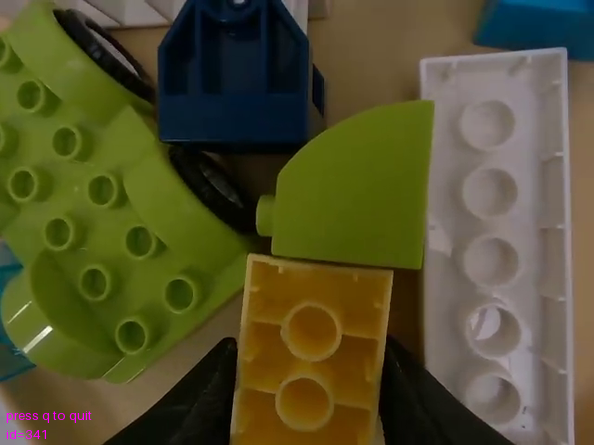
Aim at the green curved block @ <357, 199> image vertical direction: up
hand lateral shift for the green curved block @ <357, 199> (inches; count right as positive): +0.4
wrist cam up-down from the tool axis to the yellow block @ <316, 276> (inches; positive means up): +1.1
